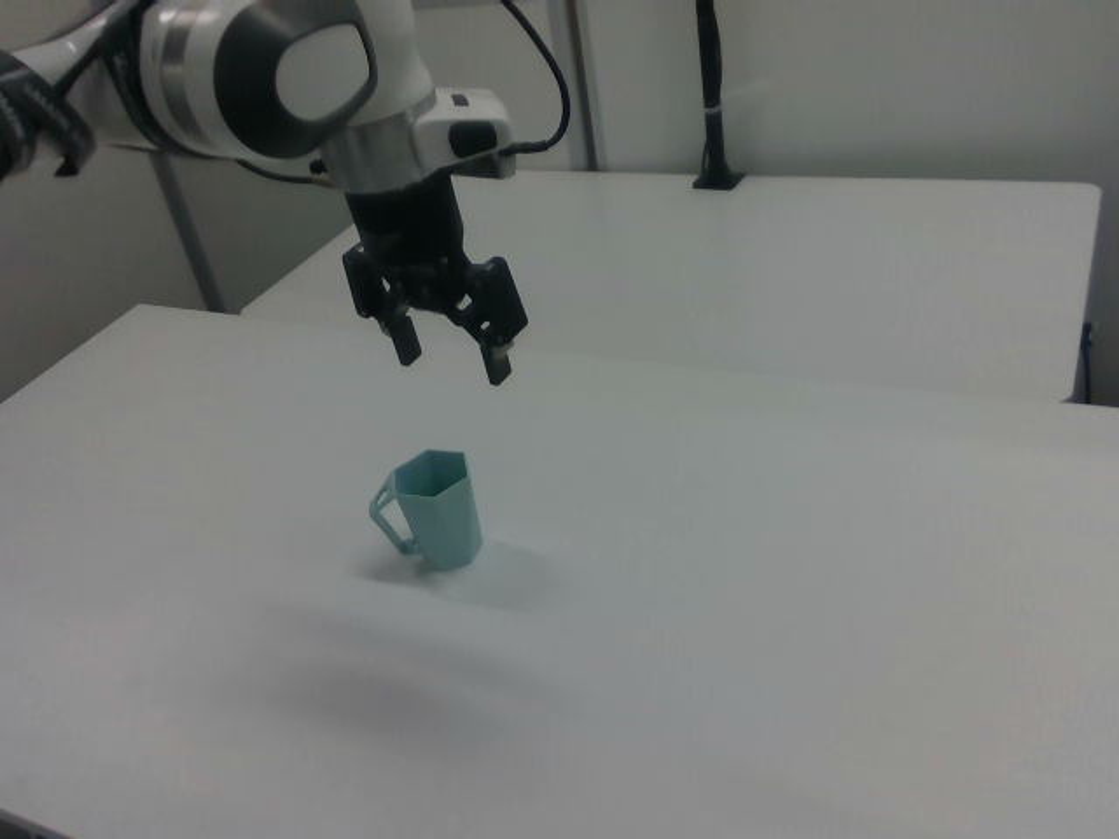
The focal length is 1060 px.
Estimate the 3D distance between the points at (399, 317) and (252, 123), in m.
0.266
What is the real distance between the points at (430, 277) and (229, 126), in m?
0.209
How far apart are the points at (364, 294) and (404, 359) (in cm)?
6.2
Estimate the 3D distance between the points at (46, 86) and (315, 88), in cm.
15.2
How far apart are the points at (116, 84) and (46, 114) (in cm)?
4.5
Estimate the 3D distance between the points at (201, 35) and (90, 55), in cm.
9.1
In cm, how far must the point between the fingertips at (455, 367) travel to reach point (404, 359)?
4.5
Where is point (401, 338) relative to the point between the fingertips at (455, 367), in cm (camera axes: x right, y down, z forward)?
-4.4, -2.4, 0.6
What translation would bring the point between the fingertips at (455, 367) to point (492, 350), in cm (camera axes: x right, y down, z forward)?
3.2, -1.1, -4.9
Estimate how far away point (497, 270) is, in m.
0.751
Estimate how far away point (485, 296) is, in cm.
75.1
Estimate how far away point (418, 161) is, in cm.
70.3
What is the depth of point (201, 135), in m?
0.613
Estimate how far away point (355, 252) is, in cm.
80.9
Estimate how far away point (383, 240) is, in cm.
73.7
